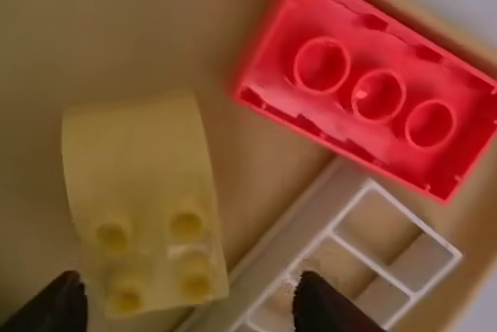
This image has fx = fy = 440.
Q1. Could you work out how far sideways the hand must move to line up with the red block located at <374, 83>, in inches? Round it.
A1. 2 in right to line up with the red block located at <374, 83>.

Q2. Does the loose yellow block located at <139, 200> lie closer than 2.1 in to the tips of the claw? Reply YES or NO.
A2. YES

Q3. Along the viewing direction, how far away is the red block located at <374, 83>, in inches? Round it.
A3. Maybe 4 in.

